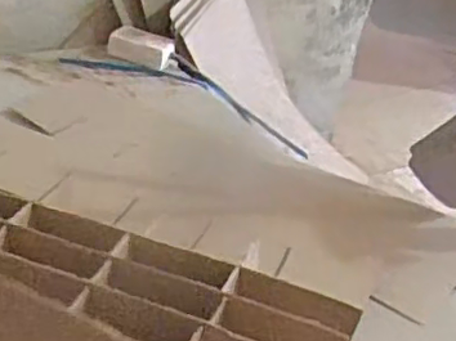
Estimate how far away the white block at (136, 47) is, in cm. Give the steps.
Edges: (108, 37), (170, 56)
True span ≈ 9.3 cm
Apparent span = sqrt((170 - 108)^2 + (56 - 37)^2) = 65 px
Focal length ≈ 730 px
Distance = focal length * true span / apparent span = 730 * 9.3 / 65 = 104.4 cm
